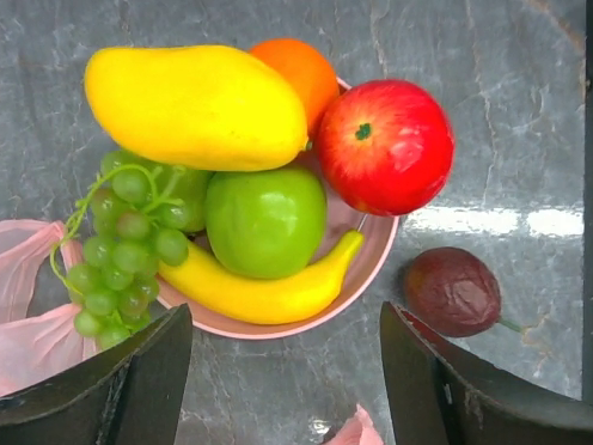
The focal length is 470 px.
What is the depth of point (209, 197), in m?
0.285
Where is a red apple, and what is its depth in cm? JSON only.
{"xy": [385, 136], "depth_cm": 24.6}
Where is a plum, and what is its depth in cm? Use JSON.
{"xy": [452, 292], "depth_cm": 28.5}
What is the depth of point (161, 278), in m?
0.324
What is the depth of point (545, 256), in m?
0.334
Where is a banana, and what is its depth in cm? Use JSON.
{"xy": [292, 298], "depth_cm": 30.3}
